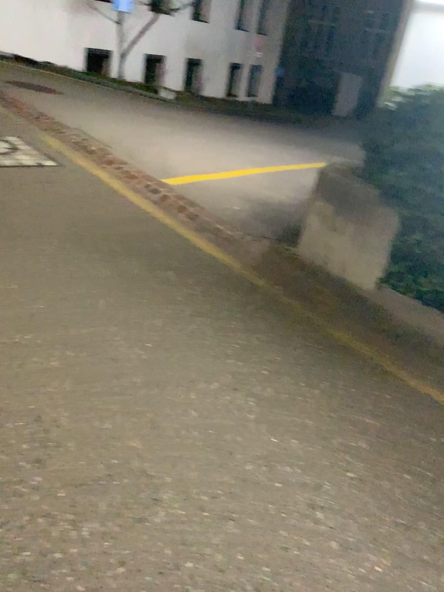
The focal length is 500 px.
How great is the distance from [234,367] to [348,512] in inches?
35.1

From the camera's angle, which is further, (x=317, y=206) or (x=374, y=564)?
(x=317, y=206)

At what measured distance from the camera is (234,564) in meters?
1.58

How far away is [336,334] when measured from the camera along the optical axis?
3039mm

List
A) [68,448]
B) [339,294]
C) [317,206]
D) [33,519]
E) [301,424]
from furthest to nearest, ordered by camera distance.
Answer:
1. [317,206]
2. [339,294]
3. [301,424]
4. [68,448]
5. [33,519]

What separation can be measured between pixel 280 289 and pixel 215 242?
0.81 m

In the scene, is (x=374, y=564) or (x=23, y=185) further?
(x=23, y=185)

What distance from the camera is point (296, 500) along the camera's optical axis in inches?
72.6

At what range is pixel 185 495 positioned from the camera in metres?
1.76

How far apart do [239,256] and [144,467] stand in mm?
2255

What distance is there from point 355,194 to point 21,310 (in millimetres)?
2270

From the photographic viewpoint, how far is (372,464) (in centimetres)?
209

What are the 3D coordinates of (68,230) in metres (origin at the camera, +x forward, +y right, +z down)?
(3.62, -1.10, -0.47)

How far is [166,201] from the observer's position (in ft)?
15.0

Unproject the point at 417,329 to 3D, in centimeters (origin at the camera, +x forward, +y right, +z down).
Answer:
(319, 123, 21)

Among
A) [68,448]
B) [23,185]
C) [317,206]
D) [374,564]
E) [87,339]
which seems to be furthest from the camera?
[23,185]

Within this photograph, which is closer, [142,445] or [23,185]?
[142,445]

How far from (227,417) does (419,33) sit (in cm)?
291

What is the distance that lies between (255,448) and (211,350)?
68 centimetres

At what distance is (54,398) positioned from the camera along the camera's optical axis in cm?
206

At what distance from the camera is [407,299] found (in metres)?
3.38

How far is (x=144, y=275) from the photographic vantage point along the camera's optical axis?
3238 millimetres

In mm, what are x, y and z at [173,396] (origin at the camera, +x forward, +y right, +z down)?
(2234, -216, 443)
